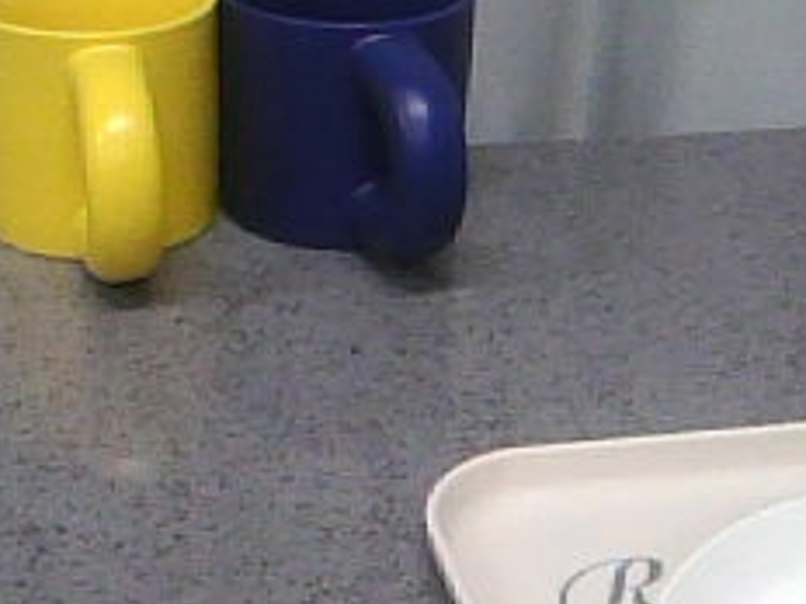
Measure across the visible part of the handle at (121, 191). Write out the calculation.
Physical size ≈ 7.4 cm
Edge pixels: (111, 45), (128, 281)
Size in pixels = √((128 - 111)² + (281 - 45)²) = 237 px
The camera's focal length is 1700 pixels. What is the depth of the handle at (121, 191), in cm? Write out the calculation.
Depth = focal length · physical size / size in pixels = 1700 · 7.4 / 237 = 53.1 cm
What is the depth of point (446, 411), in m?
0.50
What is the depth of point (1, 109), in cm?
56.5
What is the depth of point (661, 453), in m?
0.46
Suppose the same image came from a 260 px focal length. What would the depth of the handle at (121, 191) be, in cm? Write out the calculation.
Depth = focal length · physical size / size in pixels = 260 · 7.4 / 237 = 8.1 cm
